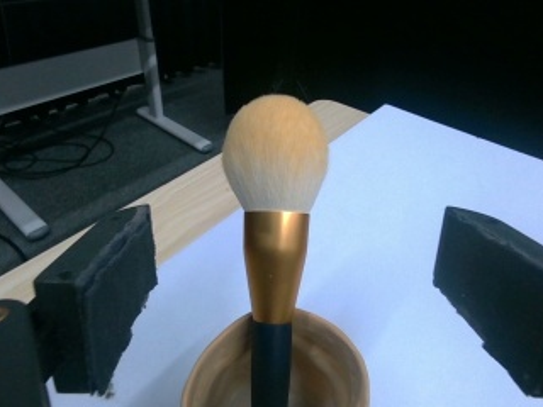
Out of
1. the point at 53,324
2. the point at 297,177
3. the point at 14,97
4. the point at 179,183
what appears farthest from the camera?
the point at 14,97

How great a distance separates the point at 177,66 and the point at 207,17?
0.34 meters

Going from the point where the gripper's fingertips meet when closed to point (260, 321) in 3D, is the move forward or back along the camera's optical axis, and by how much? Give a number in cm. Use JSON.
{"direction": "forward", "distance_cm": 3.9}

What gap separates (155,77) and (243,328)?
168.9cm

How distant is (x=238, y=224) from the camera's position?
31.7 centimetres

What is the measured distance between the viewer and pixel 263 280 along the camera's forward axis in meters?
0.15

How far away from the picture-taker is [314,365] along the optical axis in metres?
0.17

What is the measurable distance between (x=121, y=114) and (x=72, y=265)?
1.98 metres

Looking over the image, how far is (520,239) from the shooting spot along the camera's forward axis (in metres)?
0.08

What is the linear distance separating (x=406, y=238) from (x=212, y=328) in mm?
182

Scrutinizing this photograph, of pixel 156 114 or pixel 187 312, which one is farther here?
pixel 156 114

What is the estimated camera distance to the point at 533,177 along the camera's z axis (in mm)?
404

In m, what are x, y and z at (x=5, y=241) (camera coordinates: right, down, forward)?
(-0.870, 0.125, 1.178)

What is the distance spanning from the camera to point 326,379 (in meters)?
0.17

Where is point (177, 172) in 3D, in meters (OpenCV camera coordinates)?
(-0.392, -0.130, 1.523)

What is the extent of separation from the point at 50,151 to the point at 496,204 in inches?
67.07

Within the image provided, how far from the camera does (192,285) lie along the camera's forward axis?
26.6 centimetres

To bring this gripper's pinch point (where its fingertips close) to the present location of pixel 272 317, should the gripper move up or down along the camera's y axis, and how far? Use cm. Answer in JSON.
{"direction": "down", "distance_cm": 3.9}

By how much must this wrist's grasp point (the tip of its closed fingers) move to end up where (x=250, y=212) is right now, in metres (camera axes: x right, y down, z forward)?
(-0.016, -0.004, 0.043)

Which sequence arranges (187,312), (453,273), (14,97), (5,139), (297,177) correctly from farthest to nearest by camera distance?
(5,139) → (14,97) → (187,312) → (297,177) → (453,273)

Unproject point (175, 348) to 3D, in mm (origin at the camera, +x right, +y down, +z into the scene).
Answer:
(-60, 91, 230)

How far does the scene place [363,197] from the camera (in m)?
0.36

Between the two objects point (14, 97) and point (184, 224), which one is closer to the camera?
point (184, 224)

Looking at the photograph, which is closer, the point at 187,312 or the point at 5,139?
the point at 187,312

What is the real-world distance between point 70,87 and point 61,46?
22.8 centimetres

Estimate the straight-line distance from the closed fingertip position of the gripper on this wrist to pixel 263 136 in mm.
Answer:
51

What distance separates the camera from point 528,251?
0.07 metres
